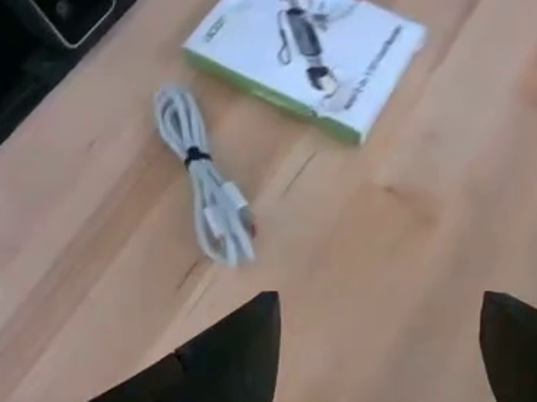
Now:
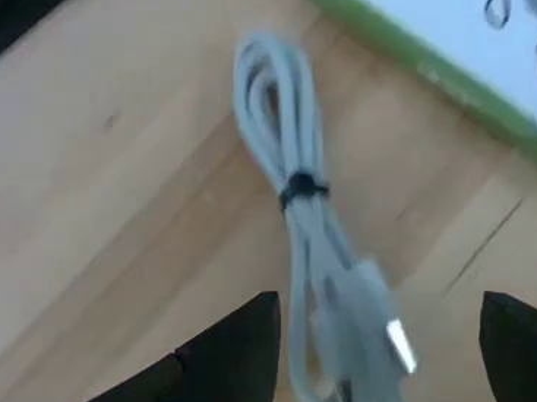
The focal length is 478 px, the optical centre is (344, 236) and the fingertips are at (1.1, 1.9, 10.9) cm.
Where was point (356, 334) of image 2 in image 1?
[225, 212]
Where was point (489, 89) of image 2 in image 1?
[286, 95]
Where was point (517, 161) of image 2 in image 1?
[313, 132]
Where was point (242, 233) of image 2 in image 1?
[169, 187]
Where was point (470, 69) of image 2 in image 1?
[274, 87]
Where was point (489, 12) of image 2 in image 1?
[280, 57]
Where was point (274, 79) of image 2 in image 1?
[175, 108]
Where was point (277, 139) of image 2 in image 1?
[180, 137]
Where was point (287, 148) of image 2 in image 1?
[186, 139]
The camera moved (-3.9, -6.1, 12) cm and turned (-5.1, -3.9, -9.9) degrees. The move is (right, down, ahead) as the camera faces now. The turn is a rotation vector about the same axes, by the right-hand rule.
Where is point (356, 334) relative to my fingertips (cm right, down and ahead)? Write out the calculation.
Same point in image 1: (225, 212)
Lens distortion: small
Corrected for the turn = (225, 212) rotated by (5.1, 3.9, 9.9) degrees = (267, 153)
Disparity in y = 153 - 334 = -181 px
Pixels from centre = 153 - 236 = -83 px
Depth = (focal length * move down - pixels from centre * move ahead) / disparity = (478 * (-6.1) - (-83) * 12) / (-181) = (-2915.8 - (-996)) / (-181) = -1919.8 / (-181) = 10.6 cm
Right of the camera = (x - centre x) * depth / focal length = (356 - 344) * 10.6 / 478 = 0.3 cm
Down from the camera = (y - centre y) * depth / focal length = (334 - 236) * 10.6 / 478 = 2.2 cm
From the fingertips = (right, down, depth) - fingertips = (0.3, 2.2, 10.6) - (1.1, 1.9, 10.9) = (-0.8, 0.3, -0.3) cm
Would closing now pinch that exact spot? yes
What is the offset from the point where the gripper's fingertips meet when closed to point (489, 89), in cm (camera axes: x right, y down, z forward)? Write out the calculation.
Same point in image 1: (286, 95)
Lens distortion: small
Corrected for the turn = (286, 95) rotated by (5.1, 3.9, 9.9) degrees = (347, 43)
Disparity in x = 347 - 489 = -142 px
Pixels from centre = 347 - 344 = 3 px
Depth = (focal length * move right - pixels from centre * move ahead) / disparity = (478 * (-3.9) - 3 * 12) / (-142) = (-1864.2 - 36) / (-142) = -1900.2 / (-142) = 13.4 cm
Right of the camera = (x - centre x) * depth / focal length = (489 - 344) * 13.4 / 478 = 4.1 cm
Down from the camera = (y - centre y) * depth / focal length = (89 - 236) * 13.4 / 478 = -4.1 cm
From the fingertips = (right, down, depth) - fingertips = (4.1, -4.1, 13.4) - (1.1, 1.9, 10.9) = (3.0, -6.0, 2.5) cm
Would closing now pinch that exact spot? no
